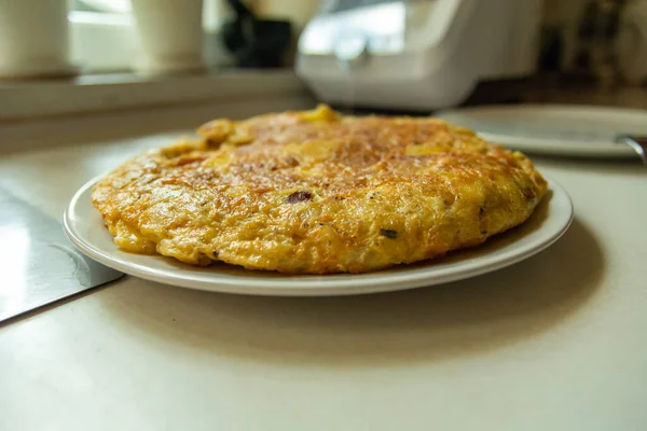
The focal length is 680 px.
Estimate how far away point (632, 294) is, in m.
0.353
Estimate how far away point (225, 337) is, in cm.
32.2
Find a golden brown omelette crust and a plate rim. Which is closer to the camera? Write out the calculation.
Golden brown omelette crust: pixel (318, 193), depth ≈ 38.3 cm
Plate rim: pixel (313, 279), depth ≈ 31.7 cm
Compare the depths: 31.7 < 38.3
Closer: plate rim
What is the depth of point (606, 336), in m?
0.316
